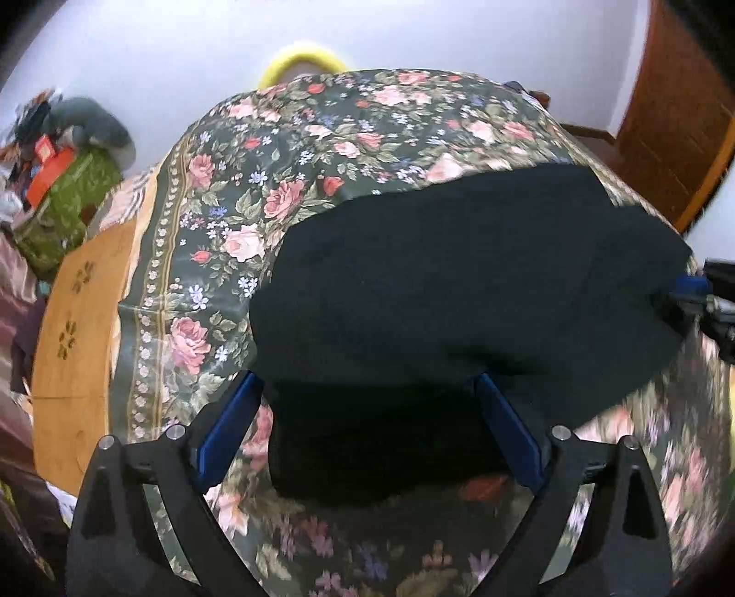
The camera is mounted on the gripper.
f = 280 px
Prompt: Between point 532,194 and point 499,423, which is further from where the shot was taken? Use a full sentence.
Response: Comparing point 499,423 with point 532,194, the object at greater depth is point 532,194.

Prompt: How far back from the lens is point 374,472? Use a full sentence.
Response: The camera is separated from point 374,472 by 0.115 metres.

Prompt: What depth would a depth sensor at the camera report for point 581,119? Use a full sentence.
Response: Along the camera's viewing axis, point 581,119 is 1.229 metres out.

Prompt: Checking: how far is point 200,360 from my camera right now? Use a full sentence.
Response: In this image, the depth of point 200,360 is roughly 0.245 metres.

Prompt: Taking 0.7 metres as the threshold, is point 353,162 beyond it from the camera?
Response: no

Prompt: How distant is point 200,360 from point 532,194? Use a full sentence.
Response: Taking depth into account, point 532,194 and point 200,360 are 0.338 metres apart.

